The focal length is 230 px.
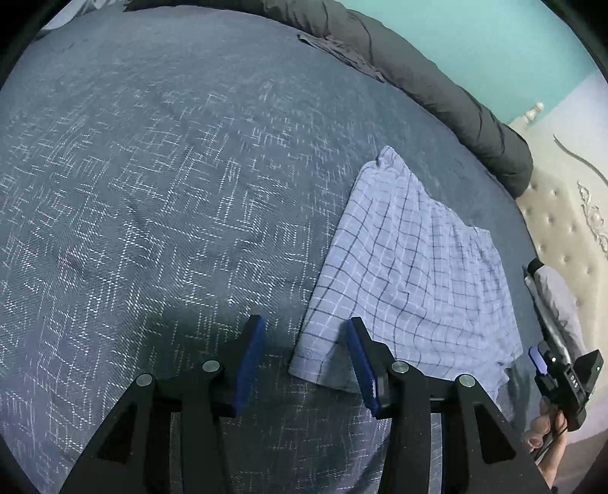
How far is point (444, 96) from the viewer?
1.789 ft

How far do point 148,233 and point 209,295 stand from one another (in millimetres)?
47

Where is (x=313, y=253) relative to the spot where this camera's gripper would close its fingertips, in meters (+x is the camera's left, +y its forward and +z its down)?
(-0.006, 0.017, -0.040)

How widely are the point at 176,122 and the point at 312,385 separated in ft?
0.648

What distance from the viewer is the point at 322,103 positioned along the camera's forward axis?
0.790 feet

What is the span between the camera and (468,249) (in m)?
0.249

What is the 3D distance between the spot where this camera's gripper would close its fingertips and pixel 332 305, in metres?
0.019

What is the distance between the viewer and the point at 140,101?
124 millimetres

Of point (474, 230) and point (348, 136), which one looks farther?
point (474, 230)

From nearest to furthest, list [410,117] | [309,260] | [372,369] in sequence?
[372,369] < [309,260] < [410,117]

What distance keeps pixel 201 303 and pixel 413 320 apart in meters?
0.145

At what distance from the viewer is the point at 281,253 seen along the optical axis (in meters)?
0.137

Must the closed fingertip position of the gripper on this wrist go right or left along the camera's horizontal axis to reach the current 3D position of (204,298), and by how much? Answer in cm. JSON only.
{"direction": "left", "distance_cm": 4.9}

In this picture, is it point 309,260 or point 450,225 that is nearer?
point 309,260

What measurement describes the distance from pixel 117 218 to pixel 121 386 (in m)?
0.085

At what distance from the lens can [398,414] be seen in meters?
0.056

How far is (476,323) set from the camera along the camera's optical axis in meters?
0.202

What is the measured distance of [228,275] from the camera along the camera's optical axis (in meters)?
0.118

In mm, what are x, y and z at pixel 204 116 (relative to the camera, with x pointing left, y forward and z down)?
(79, 147, -113)

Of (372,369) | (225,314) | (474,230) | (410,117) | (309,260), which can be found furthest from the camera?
(410,117)

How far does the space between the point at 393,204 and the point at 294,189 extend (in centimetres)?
9.6

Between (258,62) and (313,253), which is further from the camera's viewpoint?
(258,62)

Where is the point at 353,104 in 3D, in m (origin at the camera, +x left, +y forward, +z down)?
(-0.073, 0.290, -0.233)

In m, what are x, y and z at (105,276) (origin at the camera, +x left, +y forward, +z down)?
(0.097, 0.085, 0.007)

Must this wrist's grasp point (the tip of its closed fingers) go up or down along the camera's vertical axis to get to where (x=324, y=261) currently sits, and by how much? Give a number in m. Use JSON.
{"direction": "up", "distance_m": 0.035}

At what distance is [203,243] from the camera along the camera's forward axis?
117 millimetres

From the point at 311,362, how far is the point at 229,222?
0.089 meters
